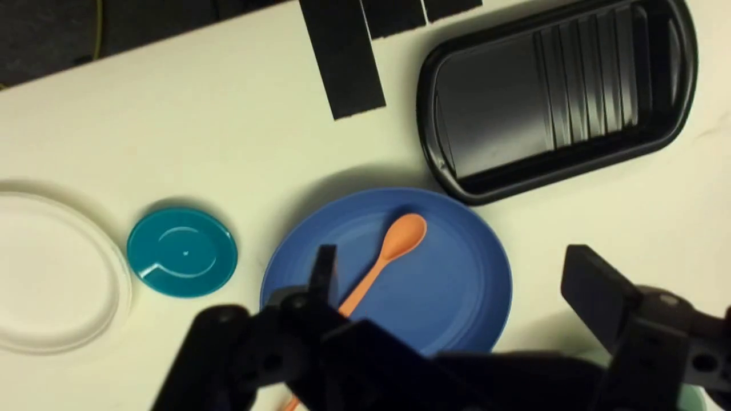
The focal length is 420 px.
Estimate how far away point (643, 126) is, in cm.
42.0
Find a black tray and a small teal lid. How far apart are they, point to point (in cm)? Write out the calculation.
Black tray: at (491, 108), depth ≈ 39.7 cm
Small teal lid: at (183, 252), depth ≈ 40.2 cm
Difference in the image plane ≈ 32.4 cm
Depth difference = 40.2 - 39.7 = 0.5 cm
Straight-line distance = √(difference in the image plane² + depth difference²) = √(32.4² + 0.5²) = 32.4 cm
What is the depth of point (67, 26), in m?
1.077
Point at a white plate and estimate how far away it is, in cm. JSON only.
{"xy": [52, 274], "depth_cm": 40.1}
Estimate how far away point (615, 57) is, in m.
0.395
